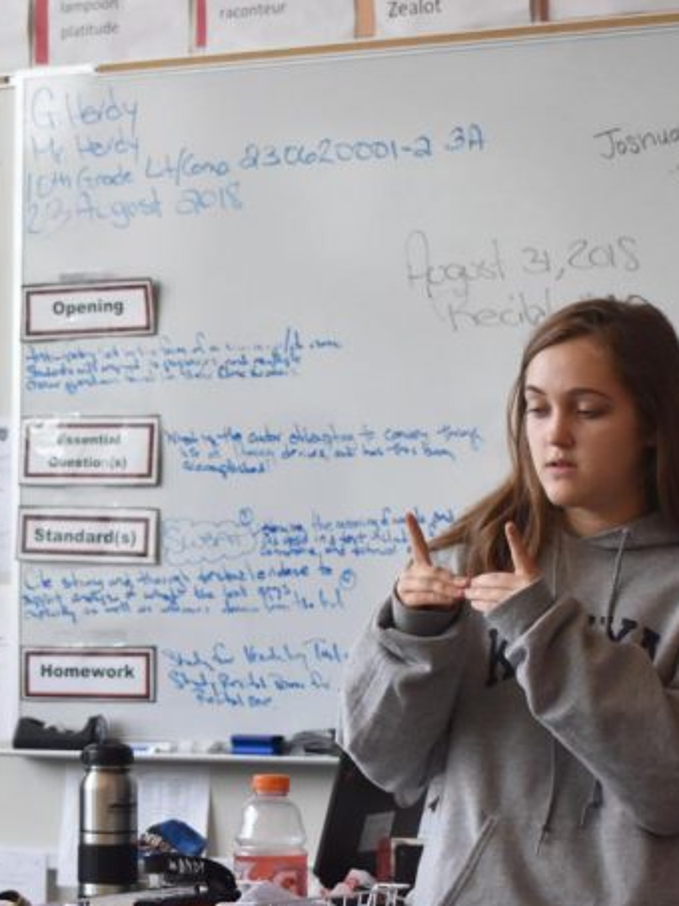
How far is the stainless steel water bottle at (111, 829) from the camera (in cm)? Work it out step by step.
Endpoints: (107, 740), (107, 894)
True span ≈ 16.5 cm
Span in pixels = 894 - 740 = 154 px
Focal length ≈ 2200 px
Depth = focal length · true span / span in pixels = 2200 · 16.5 / 154 = 235.7 cm
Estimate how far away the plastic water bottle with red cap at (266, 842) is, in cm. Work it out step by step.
Endpoints: (280, 773), (280, 888)
True span ≈ 12.3 cm
Span in pixels = 888 - 773 = 115 px
Depth = focal length · true span / span in pixels = 2200 · 12.3 / 115 = 235.3 cm
